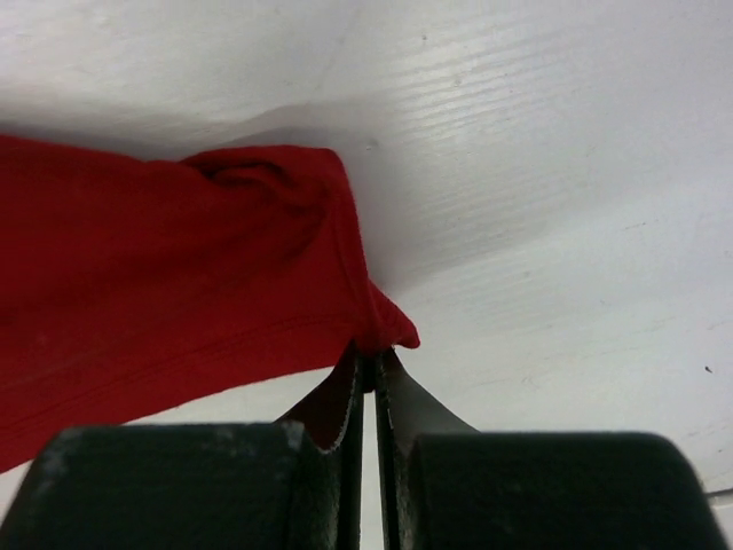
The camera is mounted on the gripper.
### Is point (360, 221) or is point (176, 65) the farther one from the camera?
Point (360, 221) lies farther out.

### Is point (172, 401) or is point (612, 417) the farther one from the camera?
Point (612, 417) lies farther out.

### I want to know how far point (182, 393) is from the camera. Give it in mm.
Around 186mm.

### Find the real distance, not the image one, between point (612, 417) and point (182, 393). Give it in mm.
They're about 208mm apart.

